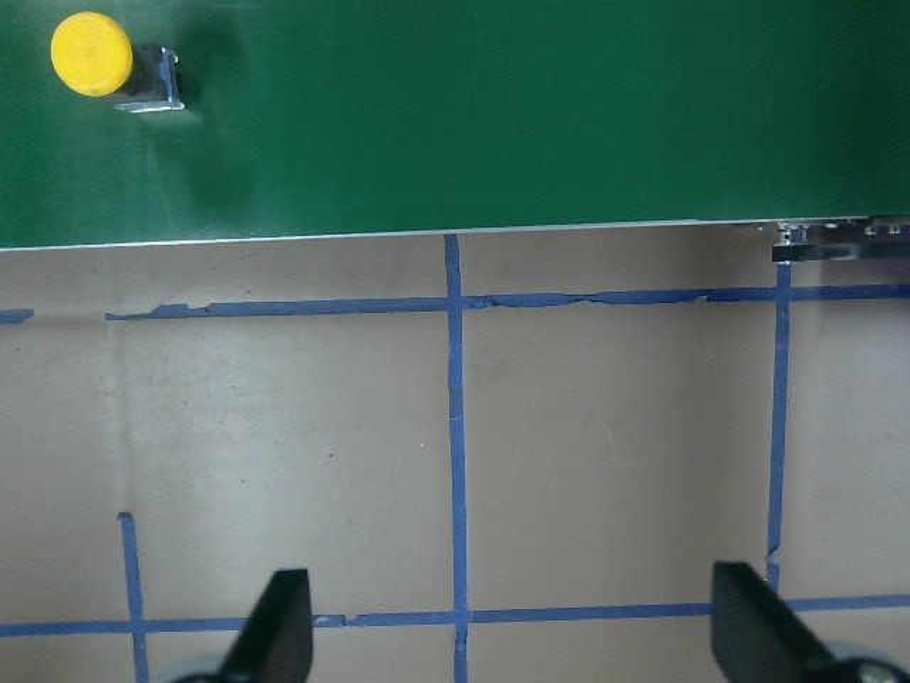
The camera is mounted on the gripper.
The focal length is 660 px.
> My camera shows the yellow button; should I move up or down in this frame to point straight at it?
Up.
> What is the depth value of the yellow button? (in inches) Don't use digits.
Thirteen inches.
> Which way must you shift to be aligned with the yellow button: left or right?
Left.
